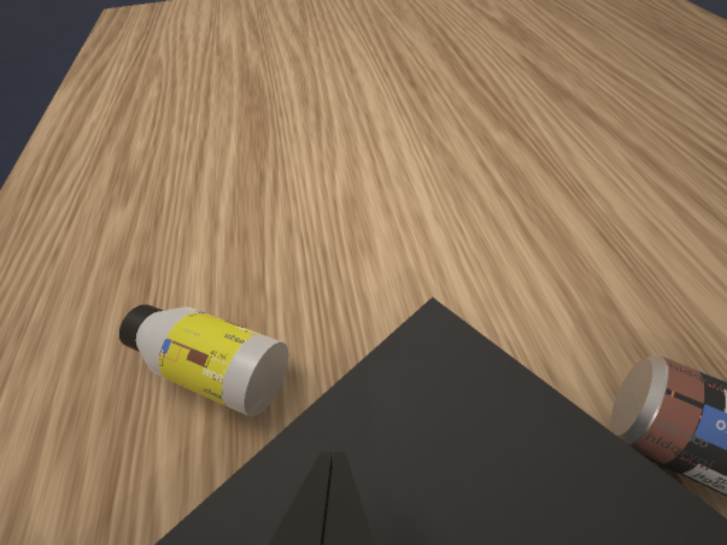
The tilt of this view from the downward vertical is 38 deg.
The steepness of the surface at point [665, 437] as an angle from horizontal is 58 deg.
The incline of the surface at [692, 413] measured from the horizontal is 23 deg.
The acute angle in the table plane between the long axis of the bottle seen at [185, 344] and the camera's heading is 63 deg.
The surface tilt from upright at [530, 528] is 90 deg.
